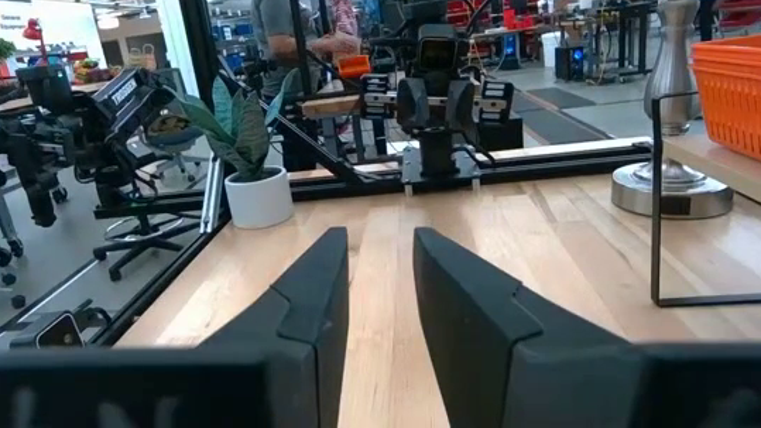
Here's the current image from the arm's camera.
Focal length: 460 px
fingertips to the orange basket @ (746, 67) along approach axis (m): 0.20
